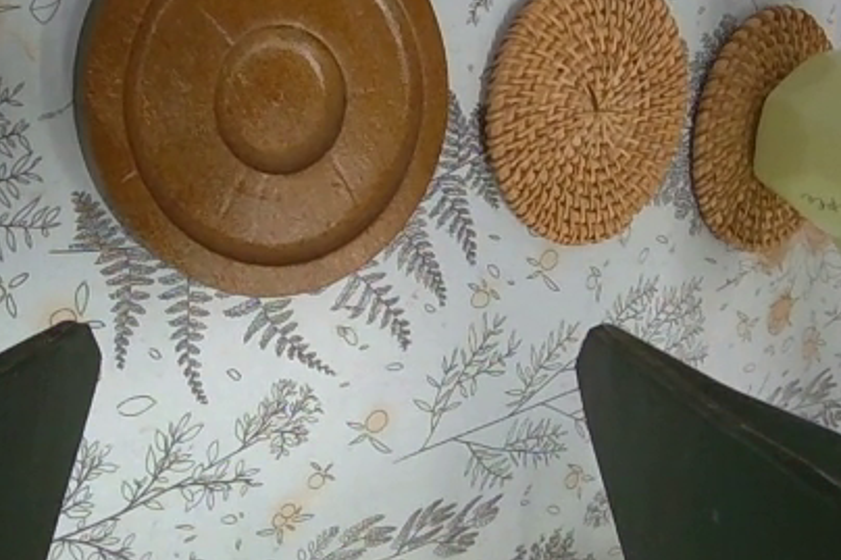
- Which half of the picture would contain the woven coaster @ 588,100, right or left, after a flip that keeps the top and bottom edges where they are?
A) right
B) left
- B)
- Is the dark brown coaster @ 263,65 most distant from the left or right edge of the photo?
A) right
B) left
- A)
